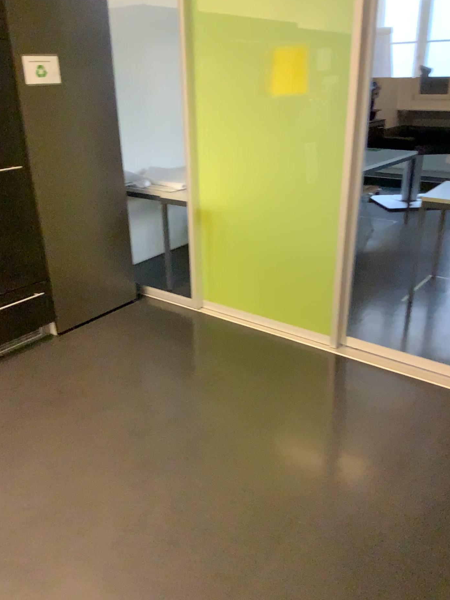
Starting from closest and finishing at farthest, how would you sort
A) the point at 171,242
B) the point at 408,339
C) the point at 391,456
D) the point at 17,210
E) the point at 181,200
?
the point at 391,456 → the point at 17,210 → the point at 408,339 → the point at 181,200 → the point at 171,242

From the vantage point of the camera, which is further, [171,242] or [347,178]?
[171,242]

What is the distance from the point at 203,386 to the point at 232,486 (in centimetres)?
74

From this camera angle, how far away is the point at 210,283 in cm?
343

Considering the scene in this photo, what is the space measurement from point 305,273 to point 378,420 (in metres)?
0.95

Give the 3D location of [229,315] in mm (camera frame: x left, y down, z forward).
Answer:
(-33, 100, 3395)

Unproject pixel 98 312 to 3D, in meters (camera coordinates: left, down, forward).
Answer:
(0.85, 0.09, 3.48)

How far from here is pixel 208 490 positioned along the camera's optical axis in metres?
1.99

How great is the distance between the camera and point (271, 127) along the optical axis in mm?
2789

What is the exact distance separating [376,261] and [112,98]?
2.46 m

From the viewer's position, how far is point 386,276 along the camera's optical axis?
4018 millimetres

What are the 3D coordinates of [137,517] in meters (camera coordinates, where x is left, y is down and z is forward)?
(0.32, 0.78, 1.87)

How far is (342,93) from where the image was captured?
249cm

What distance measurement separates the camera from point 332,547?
5.73ft

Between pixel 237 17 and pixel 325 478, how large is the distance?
229 cm

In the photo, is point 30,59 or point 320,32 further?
point 30,59

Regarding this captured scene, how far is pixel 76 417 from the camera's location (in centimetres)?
244

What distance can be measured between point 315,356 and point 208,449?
978mm

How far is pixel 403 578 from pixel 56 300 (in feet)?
7.83

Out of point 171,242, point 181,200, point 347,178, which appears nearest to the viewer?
point 347,178

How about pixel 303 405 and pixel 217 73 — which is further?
pixel 217 73

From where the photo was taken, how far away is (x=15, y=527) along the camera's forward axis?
184 cm

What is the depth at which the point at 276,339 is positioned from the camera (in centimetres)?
312
